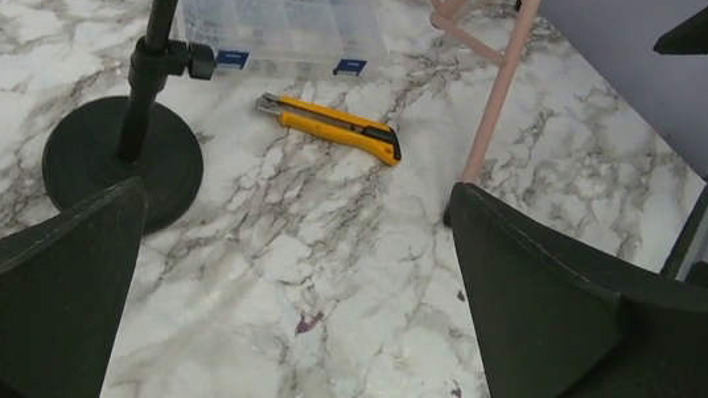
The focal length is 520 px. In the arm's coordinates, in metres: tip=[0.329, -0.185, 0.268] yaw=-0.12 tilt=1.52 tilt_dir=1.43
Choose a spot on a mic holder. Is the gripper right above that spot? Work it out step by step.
Mic holder: pixel (114, 139)
Where the gripper would land: (175, 373)
Error right in the image: about -0.074 m
Error up in the image: about 0.151 m
Image right, in the arm's axes = (cos(yaw), sin(yaw)) = (cos(-0.12), sin(-0.12)) = (0.993, -0.120)
Image up, in the arm's axes = (-sin(yaw), cos(yaw)) = (0.120, 0.993)
Move = error right * image right + error up * image up = -0.074 * (0.993, -0.120) + 0.151 * (0.120, 0.993) = (-0.055, 0.159) m
New position = tip + move = (0.329, -0.185) + (-0.055, 0.159) = (0.274, -0.026) m
Length of the move = sqrt((-0.055)^2 + 0.159^2) = 0.168 m
Lined up (within 0.02 m)? 0.168 >= 0.02, so no
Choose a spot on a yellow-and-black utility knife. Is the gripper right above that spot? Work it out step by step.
Yellow-and-black utility knife: pixel (334, 126)
Where the gripper would land: (175, 373)
Error right in the image: about 0.108 m
Error up in the image: about 0.216 m
Image right, in the arm's axes = (cos(yaw), sin(yaw)) = (cos(-0.12), sin(-0.12)) = (0.993, -0.120)
Image up, in the arm's axes = (-sin(yaw), cos(yaw)) = (0.120, 0.993)
Move = error right * image right + error up * image up = 0.108 * (0.993, -0.120) + 0.216 * (0.120, 0.993) = (0.133, 0.202) m
New position = tip + move = (0.329, -0.185) + (0.133, 0.202) = (0.462, 0.017) m
Length of the move = sqrt(0.133^2 + 0.202^2) = 0.242 m
Lined up (within 0.02 m)? 0.242 >= 0.02, so no
